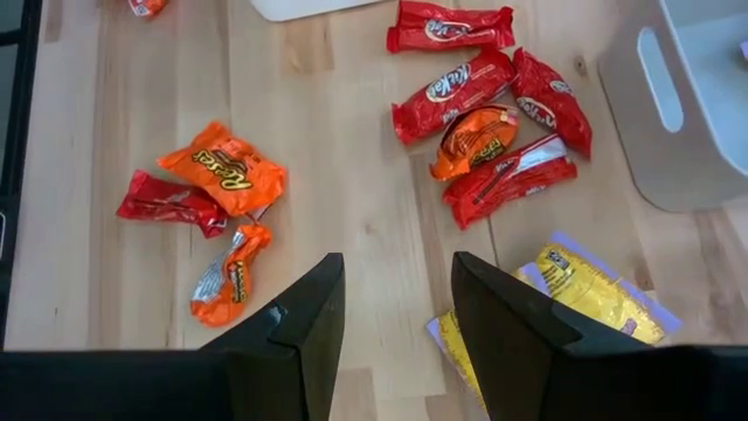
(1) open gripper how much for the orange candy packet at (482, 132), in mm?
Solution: Probably around 33 mm.
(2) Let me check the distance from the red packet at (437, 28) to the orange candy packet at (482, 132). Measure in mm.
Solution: It's about 86 mm.
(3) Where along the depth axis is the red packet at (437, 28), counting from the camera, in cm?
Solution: About 26.9 cm from the camera.
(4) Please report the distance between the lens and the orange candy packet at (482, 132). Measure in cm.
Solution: About 24.4 cm from the camera.
